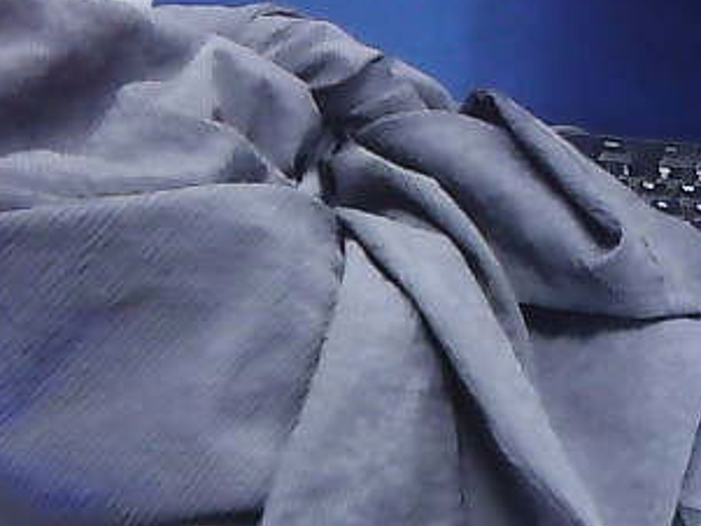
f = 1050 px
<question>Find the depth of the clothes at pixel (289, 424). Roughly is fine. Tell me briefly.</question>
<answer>Relative to the camera, the clothes at pixel (289, 424) sits at a depth of 25 cm.</answer>
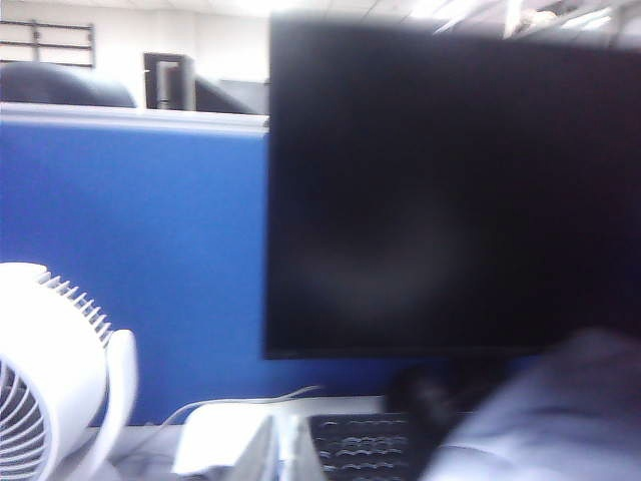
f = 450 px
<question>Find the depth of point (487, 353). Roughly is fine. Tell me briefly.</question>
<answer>Relative to the camera, point (487, 353) sits at a depth of 58 cm.</answer>
